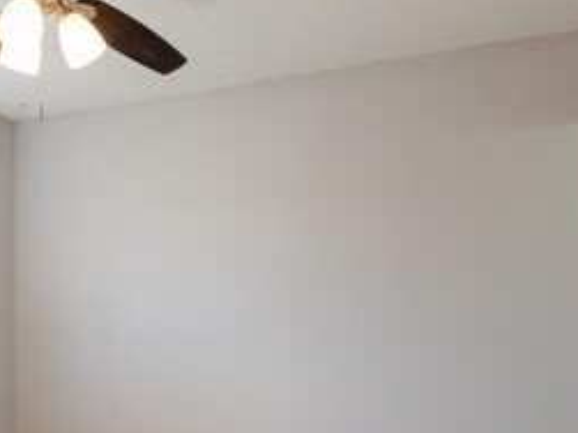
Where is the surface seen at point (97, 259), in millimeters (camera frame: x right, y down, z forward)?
(-1156, 250, 3546)

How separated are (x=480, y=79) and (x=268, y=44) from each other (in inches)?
39.8

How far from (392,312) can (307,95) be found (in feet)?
3.94

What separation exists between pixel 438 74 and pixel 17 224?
8.19ft

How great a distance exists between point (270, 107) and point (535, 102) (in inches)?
47.2

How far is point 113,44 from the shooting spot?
81.0 inches

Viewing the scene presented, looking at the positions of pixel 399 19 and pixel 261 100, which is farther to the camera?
pixel 261 100

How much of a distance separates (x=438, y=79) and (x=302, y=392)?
5.45ft

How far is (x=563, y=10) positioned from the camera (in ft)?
10.0

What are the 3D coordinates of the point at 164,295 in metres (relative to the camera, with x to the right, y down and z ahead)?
(-0.72, 0.46, 3.43)

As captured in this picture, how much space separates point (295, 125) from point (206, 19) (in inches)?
34.6

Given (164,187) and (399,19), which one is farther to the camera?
(164,187)

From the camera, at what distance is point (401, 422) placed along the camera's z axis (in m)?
3.10

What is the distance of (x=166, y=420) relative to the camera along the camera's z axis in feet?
10.8

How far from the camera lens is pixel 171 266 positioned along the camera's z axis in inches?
136

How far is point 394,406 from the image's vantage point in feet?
10.2

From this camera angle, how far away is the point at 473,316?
10.3 ft

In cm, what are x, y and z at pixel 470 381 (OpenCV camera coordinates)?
(81, 80, 309)

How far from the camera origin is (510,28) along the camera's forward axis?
3.19 meters

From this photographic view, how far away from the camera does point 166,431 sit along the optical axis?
3.29 metres
